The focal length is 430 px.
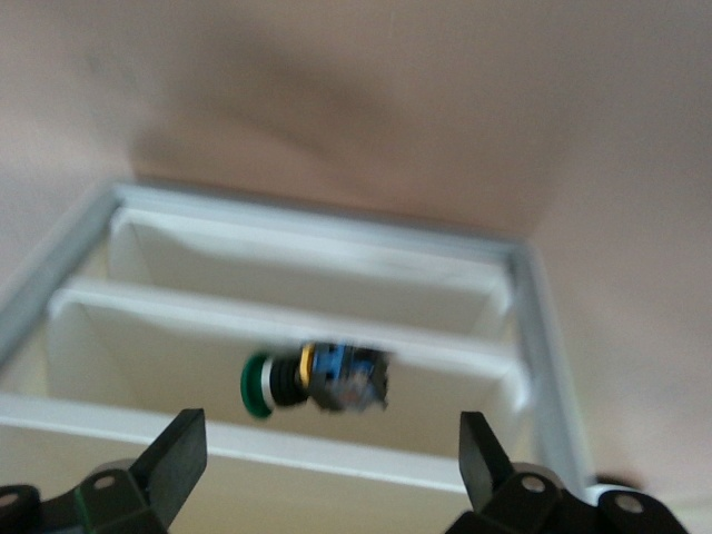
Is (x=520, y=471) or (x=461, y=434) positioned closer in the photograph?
(x=520, y=471)

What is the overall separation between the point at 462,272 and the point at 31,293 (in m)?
0.240

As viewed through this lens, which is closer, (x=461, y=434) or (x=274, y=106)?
(x=461, y=434)

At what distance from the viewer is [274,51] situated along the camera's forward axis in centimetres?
21.3

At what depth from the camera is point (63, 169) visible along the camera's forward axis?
0.289 m

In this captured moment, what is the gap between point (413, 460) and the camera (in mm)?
189

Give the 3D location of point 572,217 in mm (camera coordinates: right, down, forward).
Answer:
(130, -33, 263)

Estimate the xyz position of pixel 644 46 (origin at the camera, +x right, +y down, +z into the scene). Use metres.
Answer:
(0.126, -0.100, 0.189)

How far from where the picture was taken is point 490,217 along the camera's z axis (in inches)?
10.69

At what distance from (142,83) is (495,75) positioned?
187 millimetres

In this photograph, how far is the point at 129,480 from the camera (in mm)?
109

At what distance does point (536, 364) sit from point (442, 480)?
8.0 cm

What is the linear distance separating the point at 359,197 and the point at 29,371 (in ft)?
0.653

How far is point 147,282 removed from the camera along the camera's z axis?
30.9 centimetres

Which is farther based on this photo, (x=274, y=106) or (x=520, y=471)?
(x=274, y=106)

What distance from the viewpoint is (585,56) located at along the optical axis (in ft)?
0.641

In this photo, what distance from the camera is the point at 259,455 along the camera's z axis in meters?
0.184
